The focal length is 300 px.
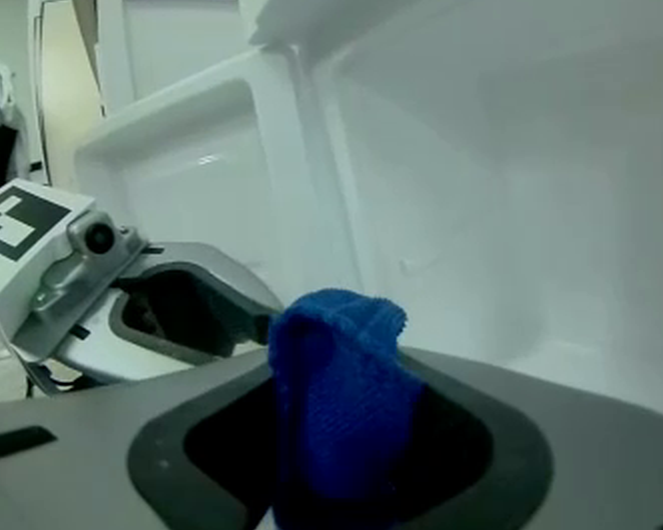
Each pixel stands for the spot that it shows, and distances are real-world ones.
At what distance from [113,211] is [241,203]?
165mm

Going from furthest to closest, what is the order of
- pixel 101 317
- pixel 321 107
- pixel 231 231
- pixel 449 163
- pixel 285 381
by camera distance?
pixel 231 231 → pixel 449 163 → pixel 321 107 → pixel 101 317 → pixel 285 381

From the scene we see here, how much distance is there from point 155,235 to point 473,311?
1.099ft

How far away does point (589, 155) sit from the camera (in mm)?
184

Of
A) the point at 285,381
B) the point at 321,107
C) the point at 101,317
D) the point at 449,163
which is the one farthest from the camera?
the point at 449,163

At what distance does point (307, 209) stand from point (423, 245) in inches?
3.72

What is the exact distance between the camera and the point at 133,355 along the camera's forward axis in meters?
0.13

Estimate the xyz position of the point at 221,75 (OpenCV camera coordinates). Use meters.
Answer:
(-0.083, -0.137, 0.187)

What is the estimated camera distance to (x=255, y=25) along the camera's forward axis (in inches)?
5.61

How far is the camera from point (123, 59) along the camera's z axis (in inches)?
17.23

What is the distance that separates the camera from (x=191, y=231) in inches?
11.51

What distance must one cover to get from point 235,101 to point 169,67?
0.48 m

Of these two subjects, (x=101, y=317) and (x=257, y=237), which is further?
(x=257, y=237)

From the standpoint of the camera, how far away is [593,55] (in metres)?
0.14

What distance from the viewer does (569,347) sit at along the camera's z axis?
0.26 metres

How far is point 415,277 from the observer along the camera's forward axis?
231mm

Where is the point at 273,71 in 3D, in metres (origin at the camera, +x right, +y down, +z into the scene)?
(-0.041, -0.130, 0.176)

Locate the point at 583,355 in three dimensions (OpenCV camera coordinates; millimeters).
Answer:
(241, 98, 245)

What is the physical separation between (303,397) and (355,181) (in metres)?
0.14

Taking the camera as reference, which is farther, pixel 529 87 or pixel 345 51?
pixel 529 87

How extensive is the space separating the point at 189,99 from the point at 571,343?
1.362 feet

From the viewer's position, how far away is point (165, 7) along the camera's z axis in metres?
0.46

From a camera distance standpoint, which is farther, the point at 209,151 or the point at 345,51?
the point at 209,151
